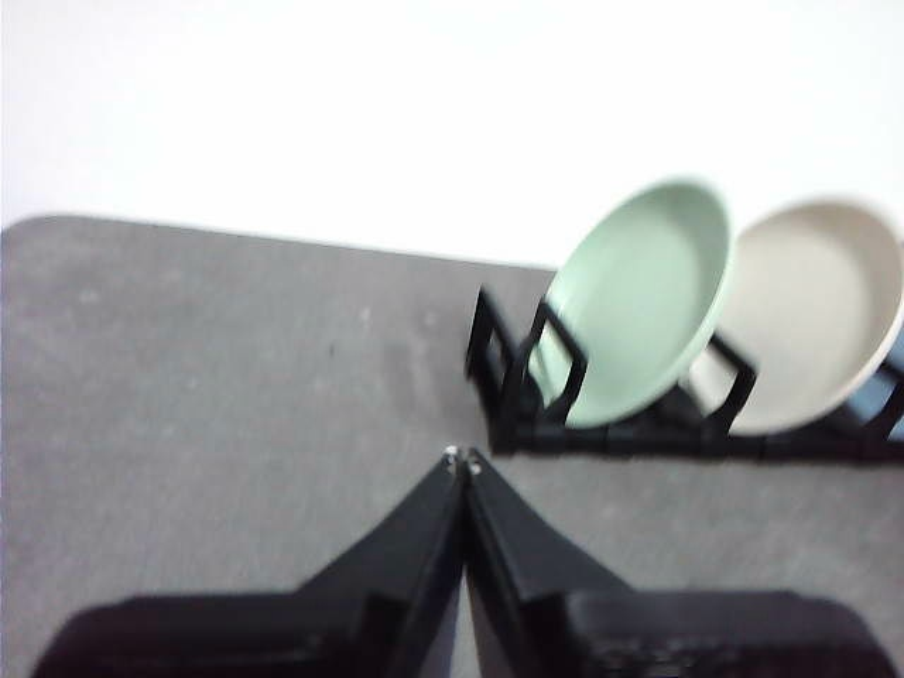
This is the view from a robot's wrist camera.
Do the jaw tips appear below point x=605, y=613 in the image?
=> no
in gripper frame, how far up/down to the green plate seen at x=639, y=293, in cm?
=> 6.9 centimeters down
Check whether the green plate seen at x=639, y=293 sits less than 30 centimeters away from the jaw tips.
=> no
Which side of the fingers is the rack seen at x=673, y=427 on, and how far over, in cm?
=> 15.9 centimeters to the right
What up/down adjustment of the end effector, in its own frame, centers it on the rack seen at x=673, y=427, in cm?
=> 16.0 centimeters down
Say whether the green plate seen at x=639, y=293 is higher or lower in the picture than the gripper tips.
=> higher
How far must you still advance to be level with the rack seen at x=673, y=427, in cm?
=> ~31.7 centimeters
